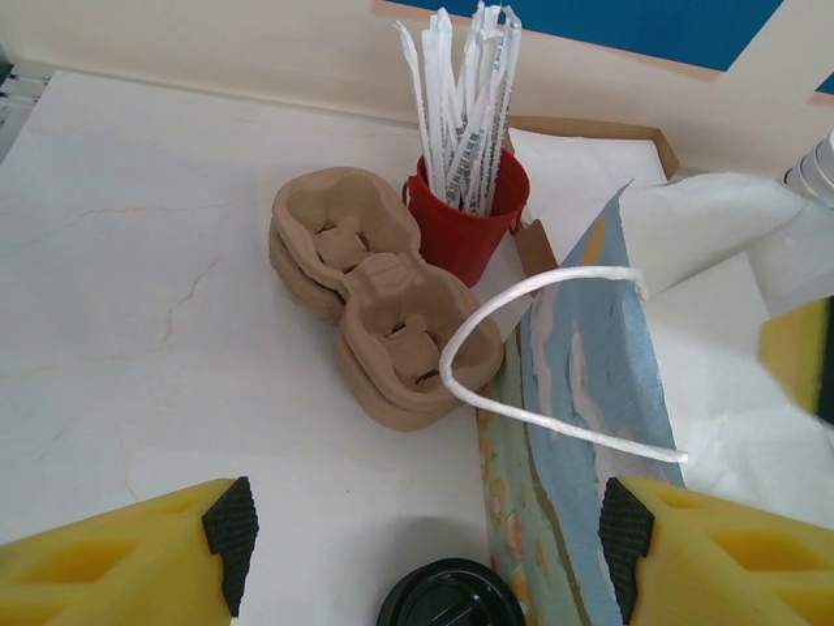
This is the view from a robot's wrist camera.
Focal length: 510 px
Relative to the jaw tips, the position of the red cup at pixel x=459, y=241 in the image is higher.
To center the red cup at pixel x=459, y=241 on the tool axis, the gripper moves 32 millimeters right and 65 millimeters down.
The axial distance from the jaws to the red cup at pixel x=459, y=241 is 356 millimeters.
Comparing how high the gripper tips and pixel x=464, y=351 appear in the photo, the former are lower.
